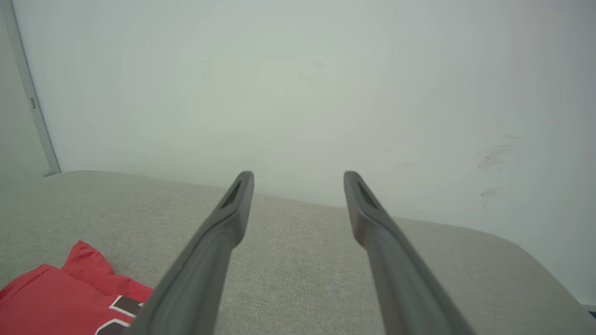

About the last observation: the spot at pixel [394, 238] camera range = 7 cm
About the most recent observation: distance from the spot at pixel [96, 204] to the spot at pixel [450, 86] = 76 cm
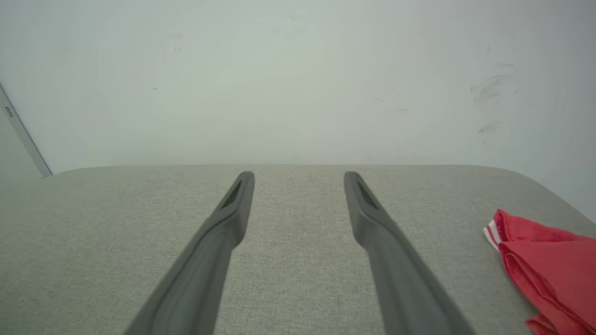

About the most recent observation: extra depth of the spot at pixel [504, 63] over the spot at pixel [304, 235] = 19 cm
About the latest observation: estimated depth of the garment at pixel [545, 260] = 19 cm
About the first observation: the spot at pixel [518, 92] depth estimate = 47 cm
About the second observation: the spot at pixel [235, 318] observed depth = 20 cm
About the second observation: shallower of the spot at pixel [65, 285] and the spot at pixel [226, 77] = the spot at pixel [65, 285]
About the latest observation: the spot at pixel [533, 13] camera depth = 42 cm
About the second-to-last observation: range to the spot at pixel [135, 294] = 25 cm
